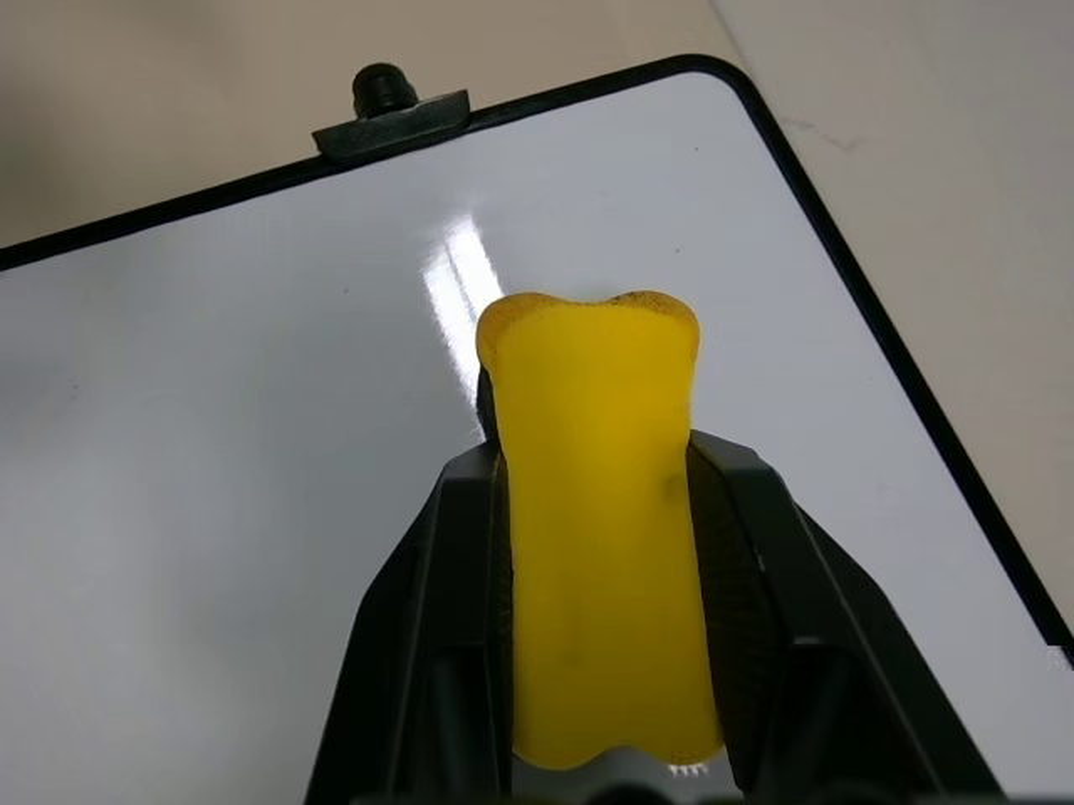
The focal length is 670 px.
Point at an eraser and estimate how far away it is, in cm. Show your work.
Position in the image: (598, 555)
Endpoints: (586, 302), (611, 749)
Size in the image = √((611 − 586)² + (749 − 302)²) = 448 px
Real size ≈ 6.1 cm
Depth = focal length × real size / size in the image = 670 × 6.1 / 448 = 9.1 cm
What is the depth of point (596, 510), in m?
0.090
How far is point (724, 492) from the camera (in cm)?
7.8
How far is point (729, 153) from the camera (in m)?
0.144
